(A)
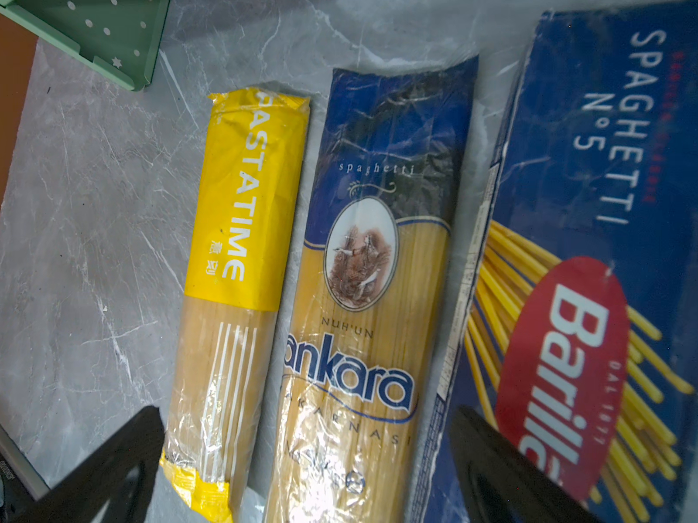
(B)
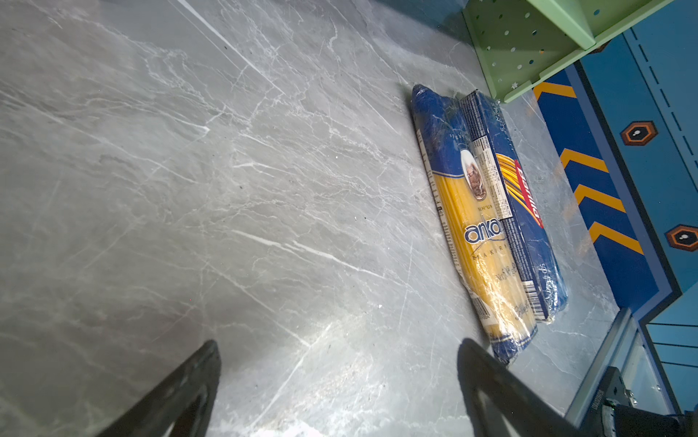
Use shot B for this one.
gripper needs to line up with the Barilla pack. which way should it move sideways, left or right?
right
